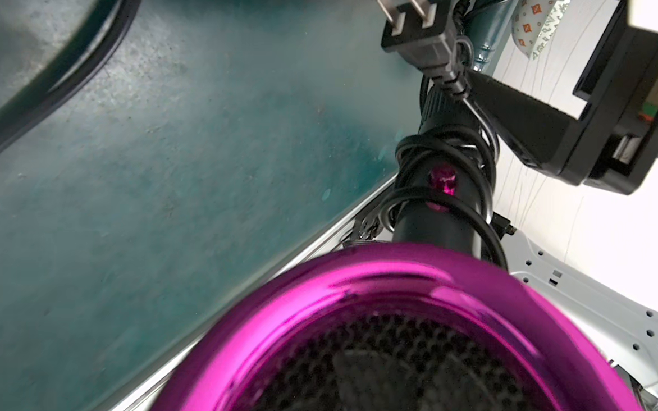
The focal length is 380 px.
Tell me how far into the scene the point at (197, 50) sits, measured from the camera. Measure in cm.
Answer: around 15.6 centimeters
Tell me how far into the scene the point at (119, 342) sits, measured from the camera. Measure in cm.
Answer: around 22.8 centimeters
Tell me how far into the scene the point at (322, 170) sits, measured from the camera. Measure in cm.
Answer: around 29.1 centimeters
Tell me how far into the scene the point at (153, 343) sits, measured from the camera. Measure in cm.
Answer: around 25.4 centimeters
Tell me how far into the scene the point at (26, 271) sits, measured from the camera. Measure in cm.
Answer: around 16.2 centimeters
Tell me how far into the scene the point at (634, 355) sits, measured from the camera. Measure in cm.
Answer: around 32.6 centimeters
